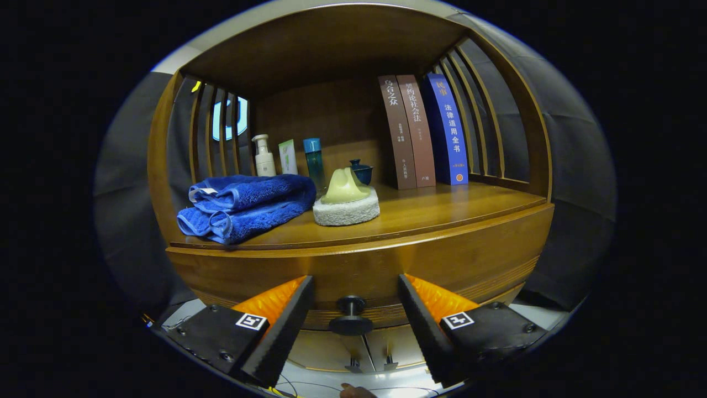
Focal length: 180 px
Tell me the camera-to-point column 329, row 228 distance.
Around 17.1 centimeters.
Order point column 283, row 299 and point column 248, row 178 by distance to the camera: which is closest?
Point column 283, row 299 is in front.
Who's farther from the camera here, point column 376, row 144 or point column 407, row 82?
I'd go with point column 376, row 144.
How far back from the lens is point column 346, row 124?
Looks like 43.3 centimeters.
